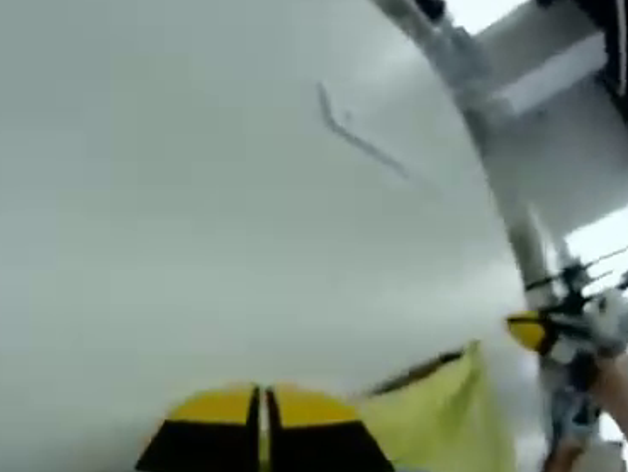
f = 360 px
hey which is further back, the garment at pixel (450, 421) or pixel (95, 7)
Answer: garment at pixel (450, 421)
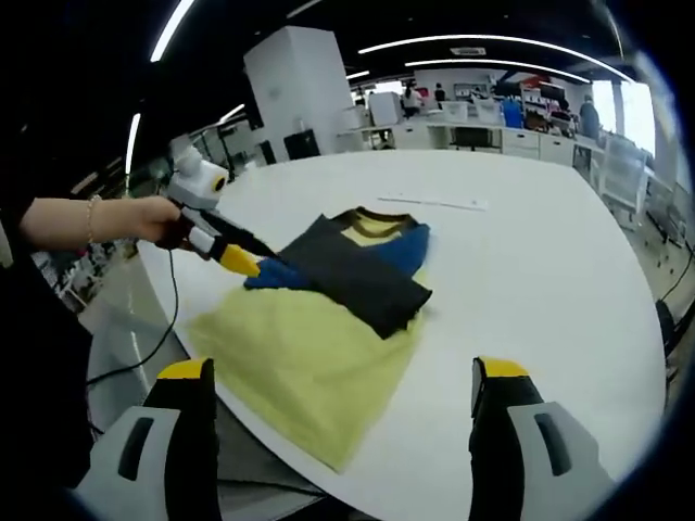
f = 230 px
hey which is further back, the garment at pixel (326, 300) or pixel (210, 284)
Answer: pixel (210, 284)
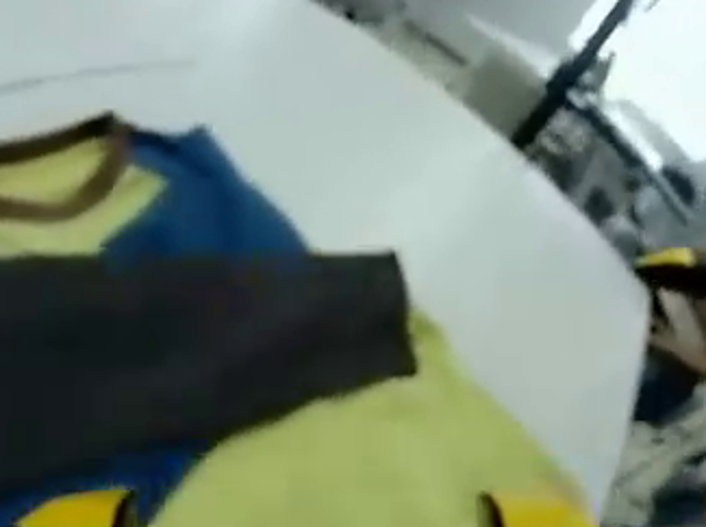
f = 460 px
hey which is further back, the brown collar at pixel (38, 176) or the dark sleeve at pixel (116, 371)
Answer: brown collar
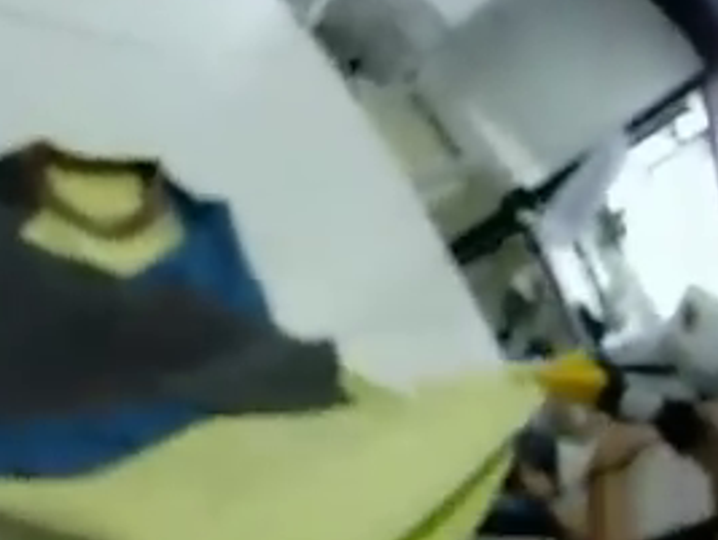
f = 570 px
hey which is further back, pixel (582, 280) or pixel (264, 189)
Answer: pixel (582, 280)
